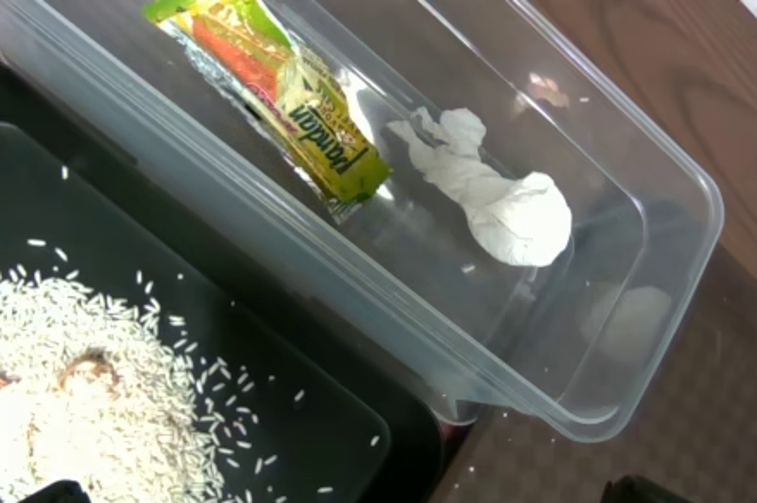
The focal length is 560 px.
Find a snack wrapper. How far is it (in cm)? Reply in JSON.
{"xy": [280, 104], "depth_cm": 27.7}
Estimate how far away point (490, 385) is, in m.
0.210
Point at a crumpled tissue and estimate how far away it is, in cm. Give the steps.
Location: (495, 197)
Edge pixels: (438, 120), (554, 258)
Span in the image = √((554 - 438)² + (258 - 120)²) = 180 px
Actual span ≈ 9.2 cm
Distance = focal length × actual span / span in the image = 560 × 9.2 / 180 = 28.6 cm
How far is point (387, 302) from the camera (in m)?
0.196
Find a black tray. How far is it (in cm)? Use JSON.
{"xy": [304, 500], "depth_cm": 27.6}
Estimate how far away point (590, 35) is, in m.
0.367
